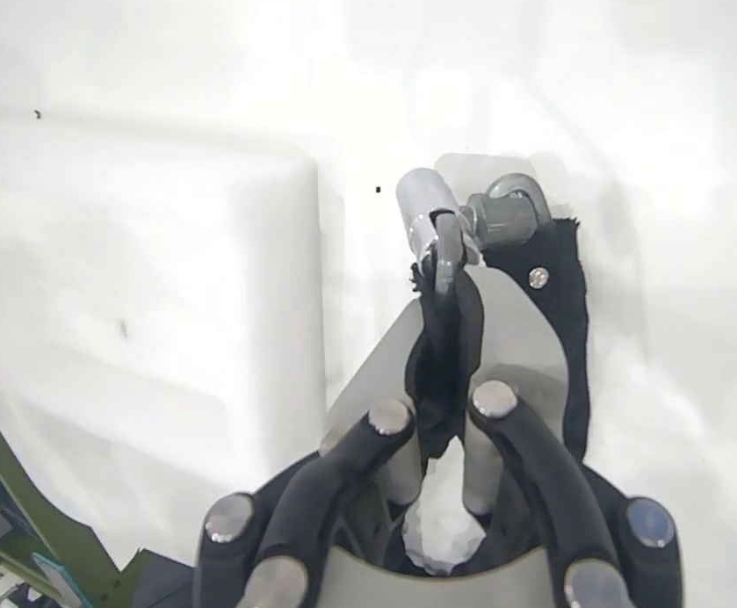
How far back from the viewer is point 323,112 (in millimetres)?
167

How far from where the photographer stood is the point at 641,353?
5.86 inches

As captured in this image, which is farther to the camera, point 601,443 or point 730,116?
point 601,443

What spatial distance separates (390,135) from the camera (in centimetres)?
15.9

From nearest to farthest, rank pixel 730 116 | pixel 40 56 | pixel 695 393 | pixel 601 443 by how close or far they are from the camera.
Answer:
pixel 730 116
pixel 695 393
pixel 601 443
pixel 40 56

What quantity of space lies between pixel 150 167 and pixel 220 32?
6.3 cm

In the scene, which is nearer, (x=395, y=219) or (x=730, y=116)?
(x=730, y=116)

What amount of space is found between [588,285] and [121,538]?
529 millimetres

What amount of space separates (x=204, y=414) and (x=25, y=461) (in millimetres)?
375

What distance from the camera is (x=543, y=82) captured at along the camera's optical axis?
12.8 centimetres

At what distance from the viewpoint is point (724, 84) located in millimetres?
105

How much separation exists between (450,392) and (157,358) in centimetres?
20.4

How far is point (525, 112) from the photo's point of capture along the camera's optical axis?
134 millimetres

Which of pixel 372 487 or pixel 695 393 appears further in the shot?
pixel 695 393

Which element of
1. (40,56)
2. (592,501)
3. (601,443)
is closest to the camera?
(592,501)

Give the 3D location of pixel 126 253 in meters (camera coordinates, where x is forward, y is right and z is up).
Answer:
(0.233, -0.121, 0.025)

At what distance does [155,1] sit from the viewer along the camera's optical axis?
0.591ft

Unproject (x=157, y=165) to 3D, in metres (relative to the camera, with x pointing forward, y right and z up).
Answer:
(0.160, -0.073, 0.049)

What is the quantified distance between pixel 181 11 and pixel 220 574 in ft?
0.65

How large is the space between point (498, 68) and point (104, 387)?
26.8 cm

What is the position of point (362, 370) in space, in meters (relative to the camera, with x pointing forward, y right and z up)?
(0.103, -0.001, -0.016)

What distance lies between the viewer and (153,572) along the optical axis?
89.4 centimetres

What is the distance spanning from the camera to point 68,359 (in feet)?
0.95
